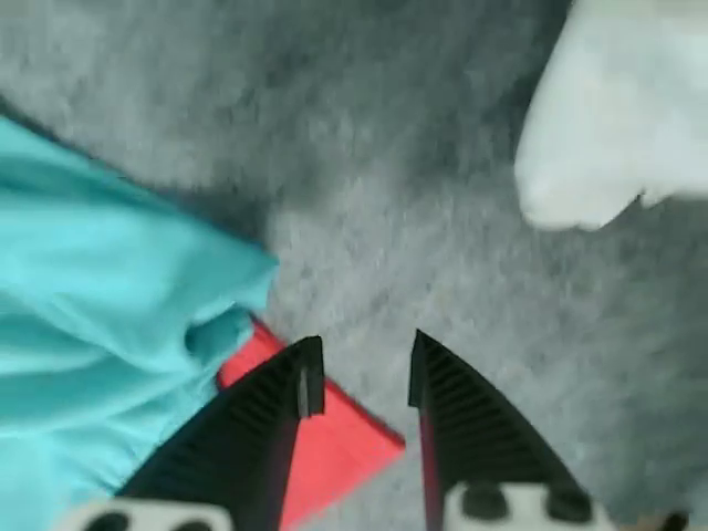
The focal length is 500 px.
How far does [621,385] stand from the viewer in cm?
19.3

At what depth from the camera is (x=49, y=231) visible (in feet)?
0.425

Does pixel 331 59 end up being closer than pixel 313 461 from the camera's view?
Yes

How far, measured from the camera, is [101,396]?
5.91 inches

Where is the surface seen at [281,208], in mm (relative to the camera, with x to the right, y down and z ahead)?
(-22, -18, 153)

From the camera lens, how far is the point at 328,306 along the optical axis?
17.0cm

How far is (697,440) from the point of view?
0.684 ft

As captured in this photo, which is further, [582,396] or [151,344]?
[582,396]

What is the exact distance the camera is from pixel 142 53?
13.3 centimetres

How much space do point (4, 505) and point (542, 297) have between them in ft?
0.671

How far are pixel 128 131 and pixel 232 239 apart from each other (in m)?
0.042

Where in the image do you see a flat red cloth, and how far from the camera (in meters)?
(333, 444), 0.193 meters

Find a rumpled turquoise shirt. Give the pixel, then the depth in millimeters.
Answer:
(101, 333), 146 millimeters

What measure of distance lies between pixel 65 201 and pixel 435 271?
11.0cm

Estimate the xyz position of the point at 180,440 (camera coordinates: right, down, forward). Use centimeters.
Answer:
(-3.2, 3.2, 9.3)

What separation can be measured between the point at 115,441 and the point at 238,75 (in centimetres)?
12.7

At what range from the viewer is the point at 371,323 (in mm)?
174

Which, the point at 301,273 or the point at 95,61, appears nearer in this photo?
the point at 95,61

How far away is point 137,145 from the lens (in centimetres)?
14.2
